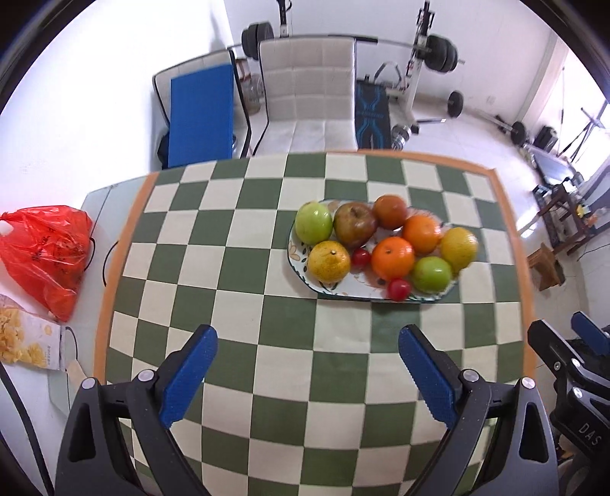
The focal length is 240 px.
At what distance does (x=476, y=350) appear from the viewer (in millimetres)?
284

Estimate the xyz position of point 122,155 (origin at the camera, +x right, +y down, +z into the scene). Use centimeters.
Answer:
(-72.4, -40.8, 64.0)

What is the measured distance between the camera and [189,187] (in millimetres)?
441

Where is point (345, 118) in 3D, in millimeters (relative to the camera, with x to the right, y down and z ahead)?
(175, -639, 920)

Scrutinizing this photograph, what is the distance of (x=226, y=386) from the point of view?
0.962 feet

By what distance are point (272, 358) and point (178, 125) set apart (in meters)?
0.967

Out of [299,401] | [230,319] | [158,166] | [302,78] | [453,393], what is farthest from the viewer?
[158,166]

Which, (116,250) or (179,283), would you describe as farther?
(116,250)

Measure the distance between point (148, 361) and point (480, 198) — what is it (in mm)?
726

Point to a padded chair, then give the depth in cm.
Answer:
[307,92], 82.5 cm

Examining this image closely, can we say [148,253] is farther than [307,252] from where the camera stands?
Yes

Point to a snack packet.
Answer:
(27, 340)

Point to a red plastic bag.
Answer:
(46, 244)

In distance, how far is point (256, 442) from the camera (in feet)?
0.846

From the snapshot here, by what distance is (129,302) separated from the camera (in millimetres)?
349

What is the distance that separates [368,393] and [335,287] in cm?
16.2

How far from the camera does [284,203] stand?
0.404m

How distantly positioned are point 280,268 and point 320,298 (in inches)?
3.03

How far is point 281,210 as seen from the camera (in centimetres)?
39.9

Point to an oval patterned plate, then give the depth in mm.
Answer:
[343,292], 316 mm

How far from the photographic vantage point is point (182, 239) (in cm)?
39.2

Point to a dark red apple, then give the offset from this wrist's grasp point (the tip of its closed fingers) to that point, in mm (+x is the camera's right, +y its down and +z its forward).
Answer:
(355, 224), offset (67, -81, 178)
